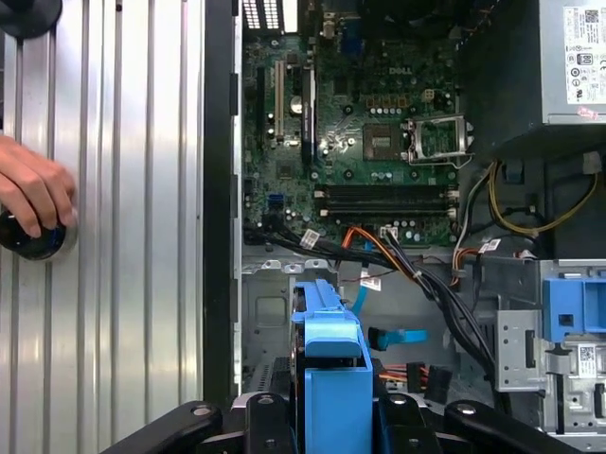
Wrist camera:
More than 1100 millimetres between the camera and pixel 24,302?
no

Report the depth value at pixel 167,239.
roughly 444 millimetres

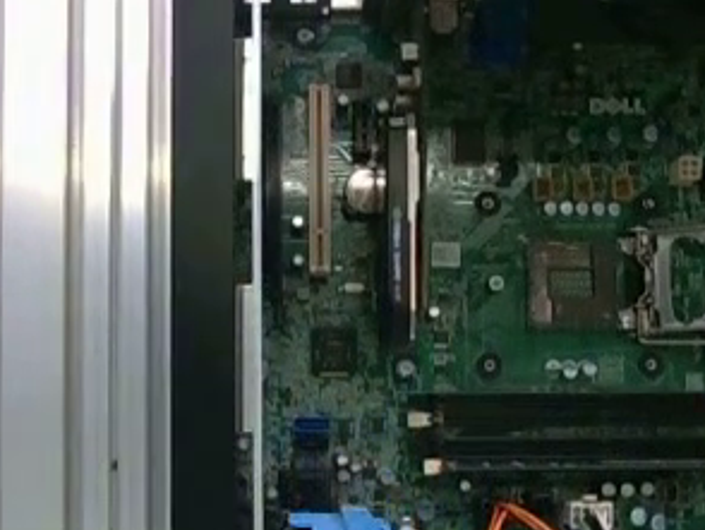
More than 1000 millimetres between the camera and pixel 655,286?
no

Report the depth value at pixel 387,195.
roughly 380 millimetres

